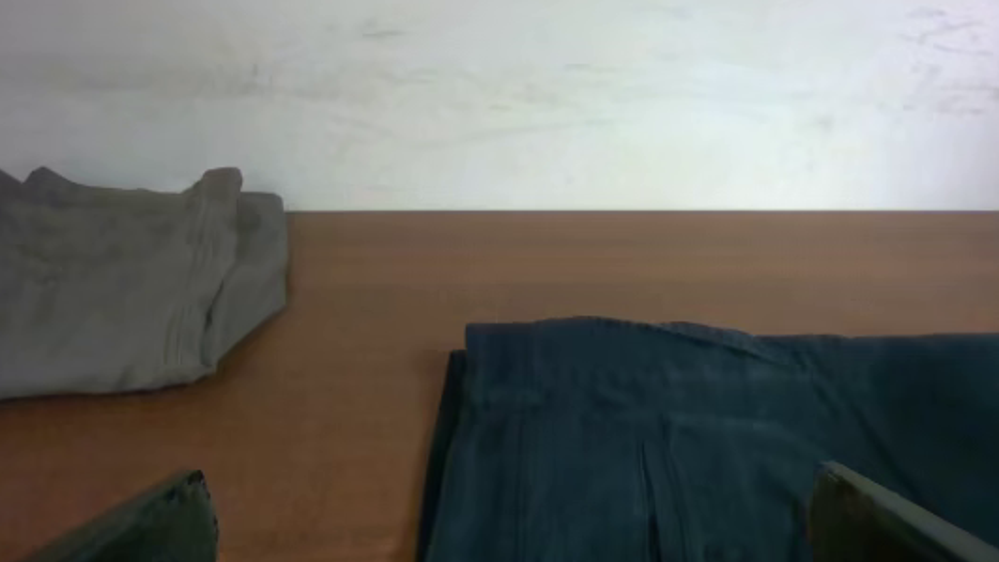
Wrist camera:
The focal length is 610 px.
**To push the grey cloth at <92, 290> off the farther of the photo's left and right edges, which side of it do I poke, right or left?**
Left

**For someone standing behind the camera and looking the same way, is the grey cloth at <92, 290> to their right or left?**
Left

